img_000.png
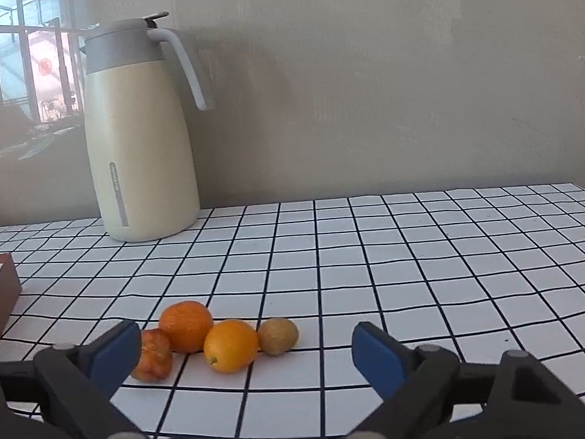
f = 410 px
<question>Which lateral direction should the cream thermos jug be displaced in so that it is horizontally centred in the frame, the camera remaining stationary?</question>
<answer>right</answer>
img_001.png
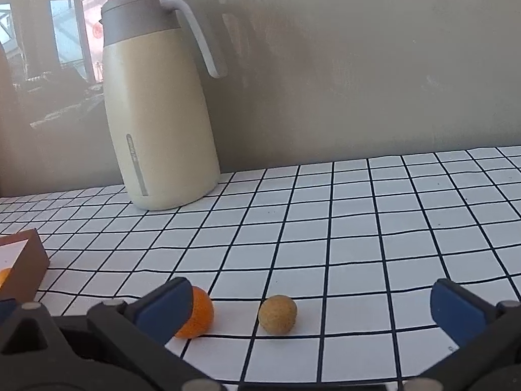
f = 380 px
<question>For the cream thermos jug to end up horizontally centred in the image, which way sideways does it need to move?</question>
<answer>right</answer>
